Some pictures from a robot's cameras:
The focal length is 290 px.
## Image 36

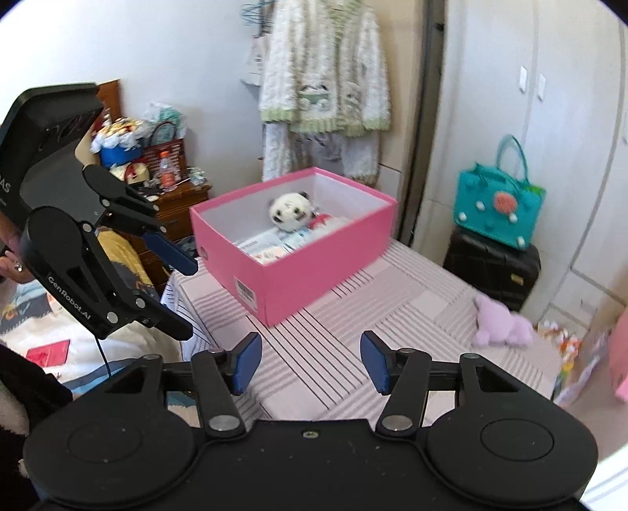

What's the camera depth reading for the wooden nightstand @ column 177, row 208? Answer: It's roughly 1.139 m from the lens.
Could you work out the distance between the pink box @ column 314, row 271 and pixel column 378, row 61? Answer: It comes to 1.069 m.
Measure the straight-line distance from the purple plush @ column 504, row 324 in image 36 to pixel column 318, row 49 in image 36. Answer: Approximately 1.055 m.
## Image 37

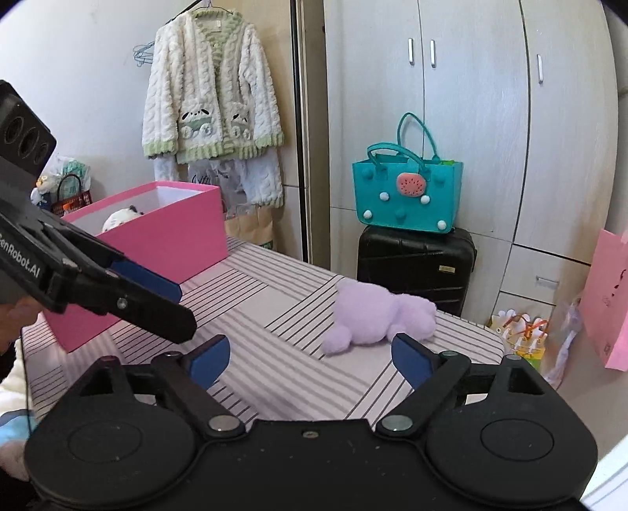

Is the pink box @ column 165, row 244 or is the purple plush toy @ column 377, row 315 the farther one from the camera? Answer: I think the pink box.
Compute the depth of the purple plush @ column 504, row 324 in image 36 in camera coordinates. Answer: About 0.362 m from the camera.
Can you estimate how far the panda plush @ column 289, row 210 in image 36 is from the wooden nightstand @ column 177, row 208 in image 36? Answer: About 0.835 m apart.
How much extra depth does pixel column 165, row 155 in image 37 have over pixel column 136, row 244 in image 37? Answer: By about 0.599 m.
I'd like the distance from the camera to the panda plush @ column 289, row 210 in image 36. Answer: 0.511 m, roughly.
